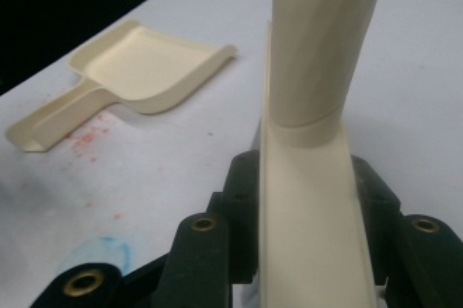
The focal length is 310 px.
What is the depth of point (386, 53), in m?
0.239
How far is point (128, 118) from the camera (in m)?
0.261
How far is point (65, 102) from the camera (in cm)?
26.6
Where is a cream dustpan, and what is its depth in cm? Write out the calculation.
Pixel: (143, 66)
Edges: (12, 142), (190, 40)
Span in pixels = sqrt((190 - 12)**2 + (142 - 40)**2) = 205 px
Real span ~ 18.6 cm
Depth = focal length * real span / span in pixels = 310 * 18.6 / 205 = 28.1 cm
